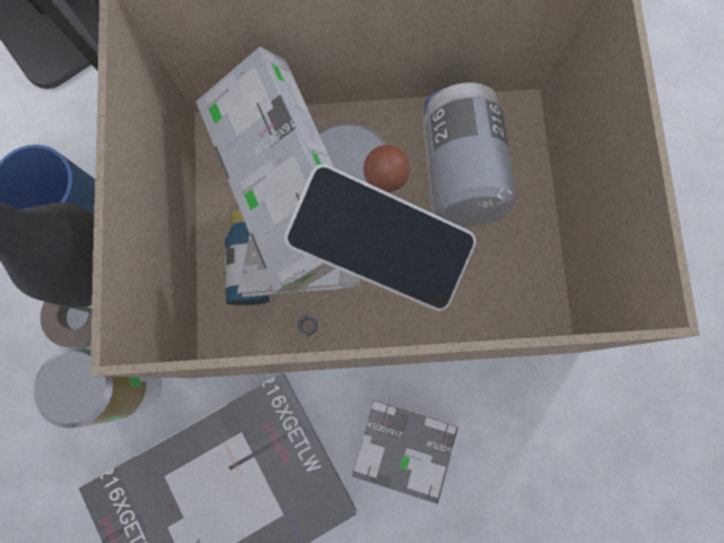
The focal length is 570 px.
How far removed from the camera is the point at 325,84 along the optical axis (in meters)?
0.604

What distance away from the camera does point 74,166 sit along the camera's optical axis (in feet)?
1.763

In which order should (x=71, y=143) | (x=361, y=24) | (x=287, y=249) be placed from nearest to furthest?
(x=287, y=249) → (x=361, y=24) → (x=71, y=143)

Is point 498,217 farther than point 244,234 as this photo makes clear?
No

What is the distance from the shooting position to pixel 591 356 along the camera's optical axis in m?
0.591

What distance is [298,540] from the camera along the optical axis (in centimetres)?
54.5

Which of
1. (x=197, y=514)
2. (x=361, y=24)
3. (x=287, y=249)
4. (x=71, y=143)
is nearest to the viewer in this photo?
(x=287, y=249)

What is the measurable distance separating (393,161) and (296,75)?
18.5cm

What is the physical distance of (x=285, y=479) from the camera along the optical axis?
55.6cm

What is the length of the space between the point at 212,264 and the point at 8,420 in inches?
10.20

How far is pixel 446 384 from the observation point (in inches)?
23.14

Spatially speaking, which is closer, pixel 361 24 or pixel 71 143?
pixel 361 24

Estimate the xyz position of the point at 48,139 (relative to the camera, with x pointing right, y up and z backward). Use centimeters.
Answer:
(-35.3, 14.8, -64.6)

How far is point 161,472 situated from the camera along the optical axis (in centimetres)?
55.9

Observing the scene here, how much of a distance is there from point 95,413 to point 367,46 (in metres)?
0.403

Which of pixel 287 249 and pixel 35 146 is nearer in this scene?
pixel 287 249

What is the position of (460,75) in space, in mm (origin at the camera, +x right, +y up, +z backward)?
(104, 206, -604)

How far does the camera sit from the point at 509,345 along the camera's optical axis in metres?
0.376

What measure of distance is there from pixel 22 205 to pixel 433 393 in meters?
0.450

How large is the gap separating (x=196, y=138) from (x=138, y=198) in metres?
0.197

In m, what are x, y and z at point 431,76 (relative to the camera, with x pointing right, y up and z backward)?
(0.073, 0.204, -0.602)

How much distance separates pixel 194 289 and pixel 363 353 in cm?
28.4

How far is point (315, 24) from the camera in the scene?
503mm
